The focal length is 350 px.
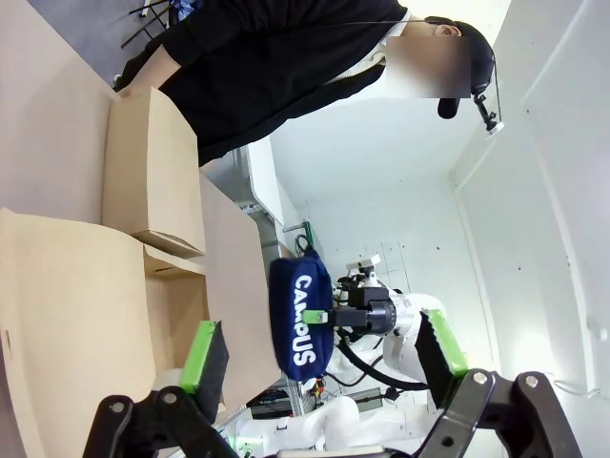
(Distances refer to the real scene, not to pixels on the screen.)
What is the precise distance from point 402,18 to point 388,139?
270.8cm

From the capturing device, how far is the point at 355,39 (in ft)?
2.166

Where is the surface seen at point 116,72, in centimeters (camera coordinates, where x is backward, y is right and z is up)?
(-171.8, -113.5, 97.2)

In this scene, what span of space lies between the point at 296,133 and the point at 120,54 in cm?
170.0

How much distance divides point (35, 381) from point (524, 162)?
3.086 metres

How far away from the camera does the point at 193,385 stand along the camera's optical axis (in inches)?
3.93

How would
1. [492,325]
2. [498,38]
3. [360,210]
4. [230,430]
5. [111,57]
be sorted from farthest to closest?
[360,210], [492,325], [498,38], [111,57], [230,430]

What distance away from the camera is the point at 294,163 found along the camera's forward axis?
11.299ft

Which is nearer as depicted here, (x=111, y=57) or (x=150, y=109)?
(x=150, y=109)

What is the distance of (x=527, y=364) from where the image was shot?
97.76 inches

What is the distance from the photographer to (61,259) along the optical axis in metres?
0.270

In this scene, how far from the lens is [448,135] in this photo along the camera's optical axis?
3249 millimetres

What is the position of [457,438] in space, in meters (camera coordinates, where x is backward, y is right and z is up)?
(-0.069, 0.038, -0.050)

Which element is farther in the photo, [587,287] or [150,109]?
[587,287]

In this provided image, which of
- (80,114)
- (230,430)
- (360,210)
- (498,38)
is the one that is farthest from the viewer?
(360,210)

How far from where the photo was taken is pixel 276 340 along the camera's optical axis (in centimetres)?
53.3

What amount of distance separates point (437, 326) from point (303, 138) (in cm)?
314.2

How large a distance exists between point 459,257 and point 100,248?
149.79 inches

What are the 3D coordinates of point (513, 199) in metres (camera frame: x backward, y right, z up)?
(-2.665, 1.841, 0.302)

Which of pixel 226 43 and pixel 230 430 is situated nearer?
pixel 226 43

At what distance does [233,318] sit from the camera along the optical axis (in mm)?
869

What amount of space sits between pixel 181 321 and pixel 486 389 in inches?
22.33

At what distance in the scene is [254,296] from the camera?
1081 mm
